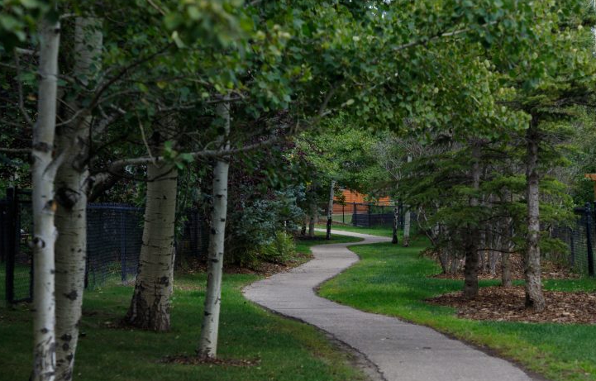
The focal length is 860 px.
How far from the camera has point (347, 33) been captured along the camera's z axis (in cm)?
793

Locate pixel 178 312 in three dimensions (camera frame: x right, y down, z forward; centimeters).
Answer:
(-202, 208, 1460)

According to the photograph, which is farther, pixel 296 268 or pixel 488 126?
pixel 296 268

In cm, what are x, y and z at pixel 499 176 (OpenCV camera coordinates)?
(399, -28, 1702)

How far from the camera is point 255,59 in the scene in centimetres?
761

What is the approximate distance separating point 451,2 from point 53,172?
4421 mm

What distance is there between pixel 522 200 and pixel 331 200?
95.0 ft

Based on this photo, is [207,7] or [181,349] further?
[181,349]

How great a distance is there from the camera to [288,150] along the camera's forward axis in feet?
55.7

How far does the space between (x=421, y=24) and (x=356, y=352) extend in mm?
4582

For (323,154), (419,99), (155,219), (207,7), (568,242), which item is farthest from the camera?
(323,154)

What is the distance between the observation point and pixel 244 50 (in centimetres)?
463

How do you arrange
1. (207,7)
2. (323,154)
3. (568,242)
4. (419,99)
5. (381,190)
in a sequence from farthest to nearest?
(323,154) > (568,242) > (381,190) > (419,99) > (207,7)

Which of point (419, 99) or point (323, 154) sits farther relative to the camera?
point (323, 154)

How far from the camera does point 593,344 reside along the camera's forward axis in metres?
10.8

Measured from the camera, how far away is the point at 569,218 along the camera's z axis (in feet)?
53.1

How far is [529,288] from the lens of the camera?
568 inches

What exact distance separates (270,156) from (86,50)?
252cm

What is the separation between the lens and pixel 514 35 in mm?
8233

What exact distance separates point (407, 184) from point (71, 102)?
34.9 feet

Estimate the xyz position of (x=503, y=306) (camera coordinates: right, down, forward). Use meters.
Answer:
(3.72, 2.09, 15.47)

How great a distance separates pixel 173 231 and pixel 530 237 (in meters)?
6.08

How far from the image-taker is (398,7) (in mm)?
9147
